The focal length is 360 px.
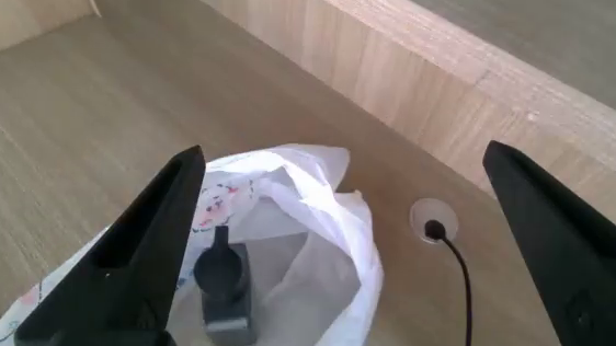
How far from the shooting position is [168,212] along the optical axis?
89mm

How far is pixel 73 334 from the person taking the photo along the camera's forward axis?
62 millimetres

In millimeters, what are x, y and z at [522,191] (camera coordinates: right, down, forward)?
(60, 5, 97)

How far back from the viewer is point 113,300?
0.07 m

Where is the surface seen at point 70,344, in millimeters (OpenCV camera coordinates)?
(-40, 29, 61)

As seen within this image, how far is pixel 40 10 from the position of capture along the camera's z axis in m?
0.49

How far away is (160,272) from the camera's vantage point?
8.6cm

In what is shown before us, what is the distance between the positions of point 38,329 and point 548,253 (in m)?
0.11

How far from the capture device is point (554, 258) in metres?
0.09

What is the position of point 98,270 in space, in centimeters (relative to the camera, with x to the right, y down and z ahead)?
(-4.3, 2.0, 7.4)

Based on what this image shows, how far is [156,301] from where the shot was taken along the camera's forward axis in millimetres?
83

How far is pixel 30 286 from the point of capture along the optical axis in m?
0.30

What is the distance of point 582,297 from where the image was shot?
75 mm
